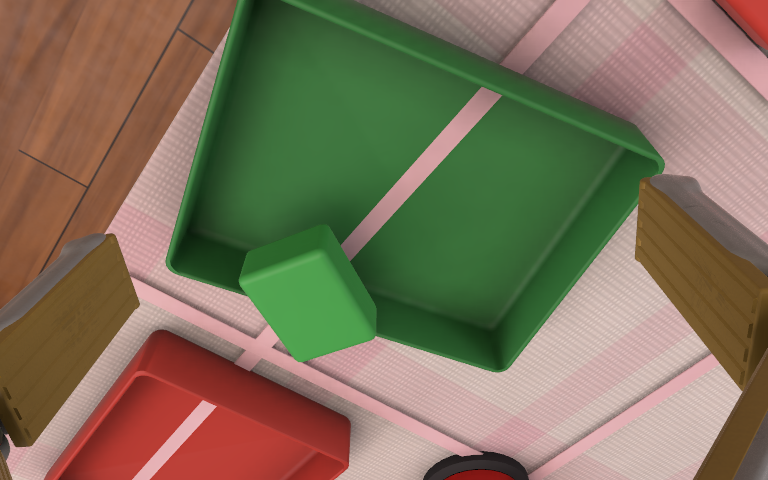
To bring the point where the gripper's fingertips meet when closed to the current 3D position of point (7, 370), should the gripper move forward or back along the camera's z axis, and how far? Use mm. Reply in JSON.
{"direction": "back", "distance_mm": 46}

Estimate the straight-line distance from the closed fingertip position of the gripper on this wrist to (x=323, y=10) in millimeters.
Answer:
182

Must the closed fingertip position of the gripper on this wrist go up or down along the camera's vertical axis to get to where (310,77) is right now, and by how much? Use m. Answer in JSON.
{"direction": "up", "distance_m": 0.101}

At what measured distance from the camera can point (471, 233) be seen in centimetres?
44.3

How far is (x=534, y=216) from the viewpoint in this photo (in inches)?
17.10

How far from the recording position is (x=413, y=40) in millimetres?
333

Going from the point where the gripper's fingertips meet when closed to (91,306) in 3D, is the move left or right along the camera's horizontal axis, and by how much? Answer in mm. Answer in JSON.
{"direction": "left", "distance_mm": 73}

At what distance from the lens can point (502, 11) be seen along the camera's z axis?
1.170 ft

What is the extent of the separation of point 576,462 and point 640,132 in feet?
1.21

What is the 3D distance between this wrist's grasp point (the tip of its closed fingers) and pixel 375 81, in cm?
22.7

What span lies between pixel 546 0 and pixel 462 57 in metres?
0.06

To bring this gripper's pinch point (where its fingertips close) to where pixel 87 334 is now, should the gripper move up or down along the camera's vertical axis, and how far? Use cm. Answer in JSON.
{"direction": "down", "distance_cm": 2.3}

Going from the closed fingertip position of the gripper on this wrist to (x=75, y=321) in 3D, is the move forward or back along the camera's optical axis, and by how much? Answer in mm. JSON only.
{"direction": "back", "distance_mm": 23}

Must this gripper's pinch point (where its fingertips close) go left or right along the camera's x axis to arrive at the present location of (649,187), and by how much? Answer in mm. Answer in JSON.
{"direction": "right", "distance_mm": 71}

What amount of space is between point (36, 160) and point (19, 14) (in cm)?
26.4

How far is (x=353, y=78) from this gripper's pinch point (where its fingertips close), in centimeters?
22.7

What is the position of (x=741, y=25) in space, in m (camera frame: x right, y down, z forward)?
(0.206, -0.124, 0.351)

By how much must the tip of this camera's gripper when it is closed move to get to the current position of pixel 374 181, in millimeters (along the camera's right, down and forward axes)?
(-4, -41, 245)

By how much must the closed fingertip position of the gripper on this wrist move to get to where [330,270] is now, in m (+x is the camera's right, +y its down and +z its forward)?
(-0.029, 0.017, 0.189)

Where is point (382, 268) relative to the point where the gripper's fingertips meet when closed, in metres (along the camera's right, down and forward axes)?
(0.002, 0.021, 0.289)
